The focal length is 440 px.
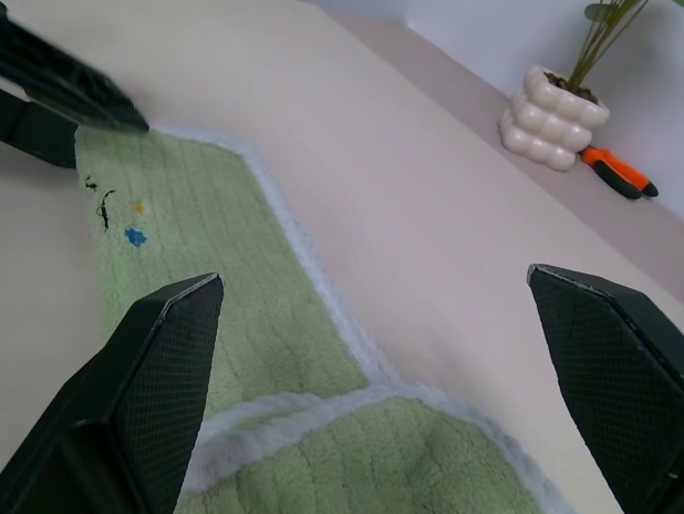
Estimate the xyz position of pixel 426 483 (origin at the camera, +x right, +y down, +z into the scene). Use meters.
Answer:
(0.027, 0.073, 0.140)

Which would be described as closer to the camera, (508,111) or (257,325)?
(257,325)

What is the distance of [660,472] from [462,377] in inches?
5.60

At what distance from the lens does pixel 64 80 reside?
18.5 centimetres

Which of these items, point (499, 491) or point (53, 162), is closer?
point (499, 491)

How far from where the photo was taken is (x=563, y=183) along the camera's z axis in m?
0.460

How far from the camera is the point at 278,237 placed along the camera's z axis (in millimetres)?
239

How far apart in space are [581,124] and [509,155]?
3.59 inches

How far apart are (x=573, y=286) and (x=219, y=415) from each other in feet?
0.381

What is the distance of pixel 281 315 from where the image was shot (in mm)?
200

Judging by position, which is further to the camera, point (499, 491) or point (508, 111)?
point (508, 111)

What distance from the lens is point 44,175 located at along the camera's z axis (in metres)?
0.213

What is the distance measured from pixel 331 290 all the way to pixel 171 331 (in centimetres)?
15.2

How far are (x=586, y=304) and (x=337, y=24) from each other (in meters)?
0.667

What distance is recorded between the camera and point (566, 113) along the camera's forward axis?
46.8 centimetres

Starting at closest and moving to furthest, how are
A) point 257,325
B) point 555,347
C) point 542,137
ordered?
point 555,347 < point 257,325 < point 542,137

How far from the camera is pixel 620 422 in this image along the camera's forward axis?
70 mm

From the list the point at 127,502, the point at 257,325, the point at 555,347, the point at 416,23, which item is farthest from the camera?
the point at 416,23

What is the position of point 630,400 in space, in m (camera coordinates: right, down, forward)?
(0.044, 0.022, 0.067)

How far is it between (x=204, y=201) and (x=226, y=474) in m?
0.149

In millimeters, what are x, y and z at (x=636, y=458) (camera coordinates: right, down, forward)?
(45, 30, 66)

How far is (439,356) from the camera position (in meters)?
0.210

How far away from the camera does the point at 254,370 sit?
0.171 metres
